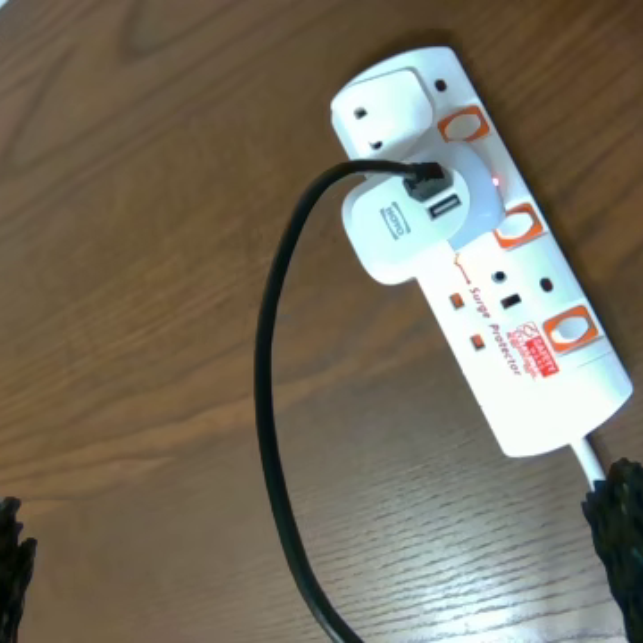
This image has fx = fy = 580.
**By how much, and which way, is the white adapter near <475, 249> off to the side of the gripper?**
right 8.9 cm

